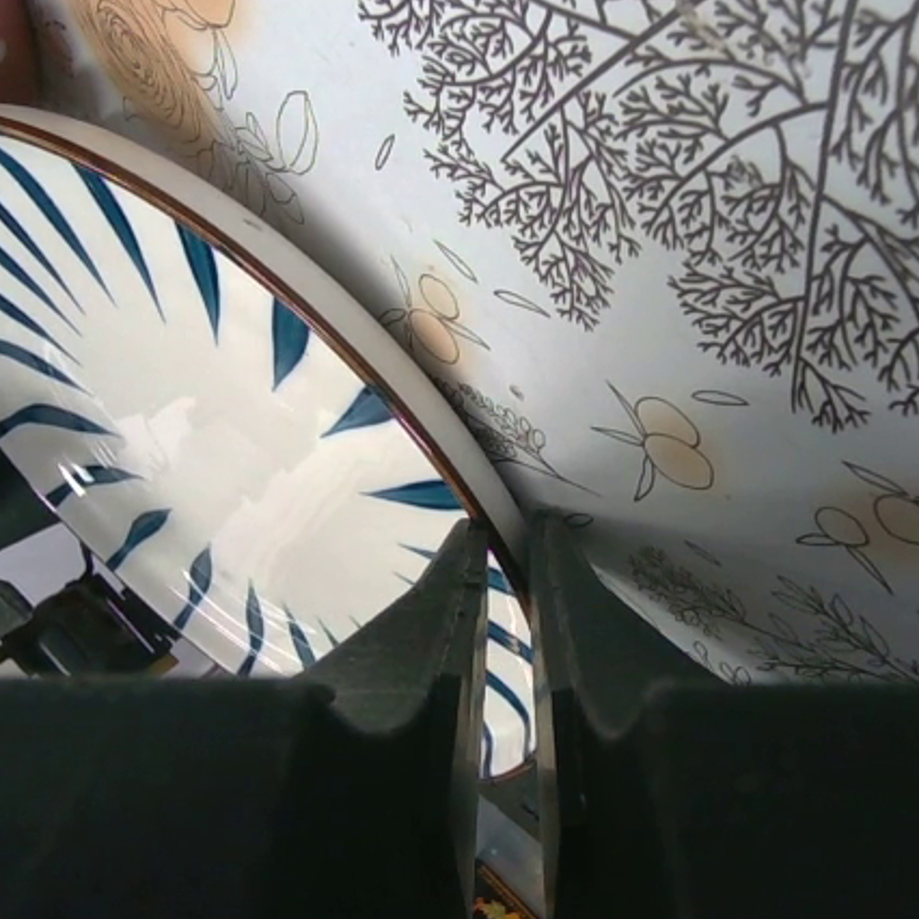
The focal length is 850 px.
Operator: how far is the hand from the plate at <182, 382> at the finger tips
(a) 2.3 centimetres
(b) 1.2 centimetres
(c) 9.5 centimetres
(d) 4.7 centimetres
Robot: c
